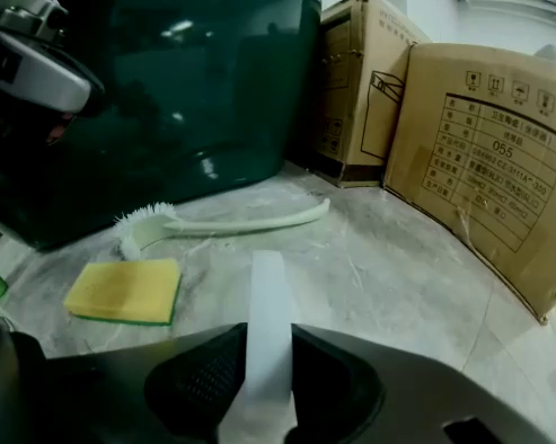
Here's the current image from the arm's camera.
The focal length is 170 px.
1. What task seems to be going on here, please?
Possibly picking up cleaning tools
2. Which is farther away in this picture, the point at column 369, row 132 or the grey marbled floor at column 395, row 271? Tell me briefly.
Farther: the point at column 369, row 132
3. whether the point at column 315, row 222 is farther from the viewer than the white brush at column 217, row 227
yes
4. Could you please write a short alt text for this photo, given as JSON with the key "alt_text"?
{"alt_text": "A yellow sponge and a white brush lie on a grey surface beside a glossy dark green object, with cardboard boxes behind."}
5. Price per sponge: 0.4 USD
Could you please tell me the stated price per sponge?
The stated price is 0.4 USD per sponge.
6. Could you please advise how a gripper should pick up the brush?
Please grip it gently around the middle of its handle, keeping clear of the bristles.
